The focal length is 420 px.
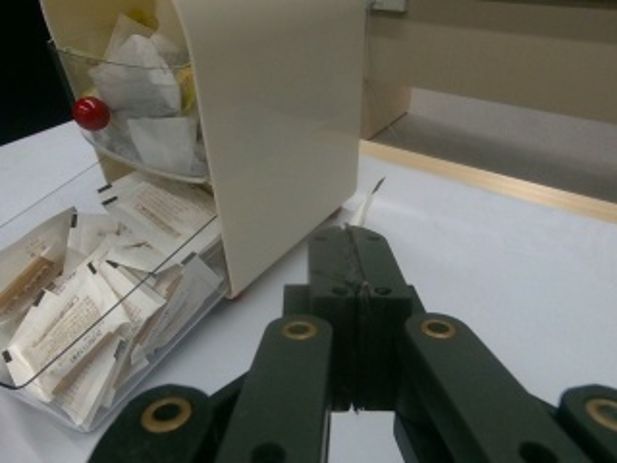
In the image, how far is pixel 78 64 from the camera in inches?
8.52

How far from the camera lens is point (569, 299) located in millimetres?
290

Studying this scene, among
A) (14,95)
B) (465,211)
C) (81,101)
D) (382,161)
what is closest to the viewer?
(81,101)

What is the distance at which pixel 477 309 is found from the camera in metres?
0.284

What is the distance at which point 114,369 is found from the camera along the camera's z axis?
0.707 ft

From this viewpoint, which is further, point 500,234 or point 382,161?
point 382,161

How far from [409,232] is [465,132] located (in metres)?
1.827

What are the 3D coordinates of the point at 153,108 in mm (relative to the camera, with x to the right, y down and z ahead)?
(-75, -59, 201)

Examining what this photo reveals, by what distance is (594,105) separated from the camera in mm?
1323

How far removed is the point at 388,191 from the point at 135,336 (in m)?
0.264

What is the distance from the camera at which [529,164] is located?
5.700 ft

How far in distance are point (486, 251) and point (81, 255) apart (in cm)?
29.1

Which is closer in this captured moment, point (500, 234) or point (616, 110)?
point (500, 234)

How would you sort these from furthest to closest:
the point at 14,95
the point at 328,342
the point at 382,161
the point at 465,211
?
the point at 14,95 → the point at 382,161 → the point at 465,211 → the point at 328,342

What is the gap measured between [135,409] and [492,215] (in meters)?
0.368

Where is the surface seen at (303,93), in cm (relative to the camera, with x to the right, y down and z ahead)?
(-0.3, -8.3, 25.3)

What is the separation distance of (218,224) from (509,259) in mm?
225

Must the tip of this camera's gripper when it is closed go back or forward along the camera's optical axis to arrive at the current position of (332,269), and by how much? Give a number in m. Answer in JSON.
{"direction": "back", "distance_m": 0.019}

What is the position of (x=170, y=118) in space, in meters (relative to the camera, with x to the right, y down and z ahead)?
(-0.067, -0.055, 0.203)

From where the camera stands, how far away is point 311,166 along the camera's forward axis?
0.292 meters

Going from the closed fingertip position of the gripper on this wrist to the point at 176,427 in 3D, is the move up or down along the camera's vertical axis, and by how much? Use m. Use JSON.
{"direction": "down", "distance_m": 0.018}

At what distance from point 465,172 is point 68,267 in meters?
0.397

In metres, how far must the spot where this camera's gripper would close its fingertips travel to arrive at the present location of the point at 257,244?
0.164

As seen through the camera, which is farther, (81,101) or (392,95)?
(392,95)

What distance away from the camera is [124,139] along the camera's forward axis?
0.230 metres

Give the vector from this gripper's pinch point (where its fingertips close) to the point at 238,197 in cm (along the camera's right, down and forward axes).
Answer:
(-4.8, -2.6, 12.6)

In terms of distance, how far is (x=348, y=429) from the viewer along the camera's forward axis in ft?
0.720
